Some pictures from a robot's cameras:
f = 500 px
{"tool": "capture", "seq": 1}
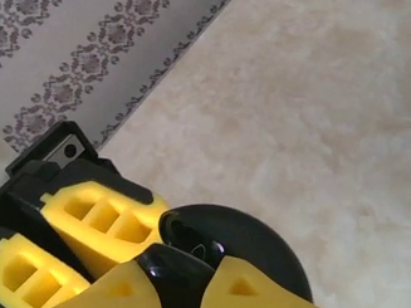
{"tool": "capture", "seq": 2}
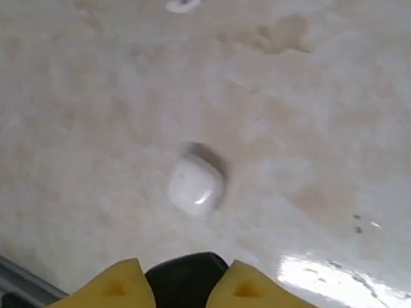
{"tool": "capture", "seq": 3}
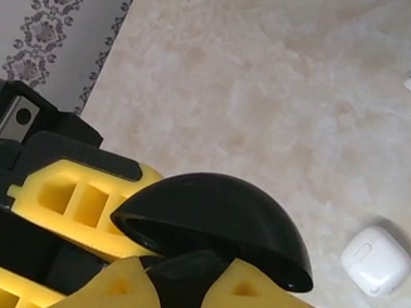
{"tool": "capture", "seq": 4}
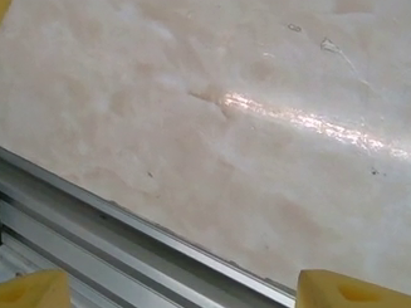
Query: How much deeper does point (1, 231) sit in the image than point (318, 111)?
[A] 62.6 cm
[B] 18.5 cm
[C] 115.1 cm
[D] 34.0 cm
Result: B
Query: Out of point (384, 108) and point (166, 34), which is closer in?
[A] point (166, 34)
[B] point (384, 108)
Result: B
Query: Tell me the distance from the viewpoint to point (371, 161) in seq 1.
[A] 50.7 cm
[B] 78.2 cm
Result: A
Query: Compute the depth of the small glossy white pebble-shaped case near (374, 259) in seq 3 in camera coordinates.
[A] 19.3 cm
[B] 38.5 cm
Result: B
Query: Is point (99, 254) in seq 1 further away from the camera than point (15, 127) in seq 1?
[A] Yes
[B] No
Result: B
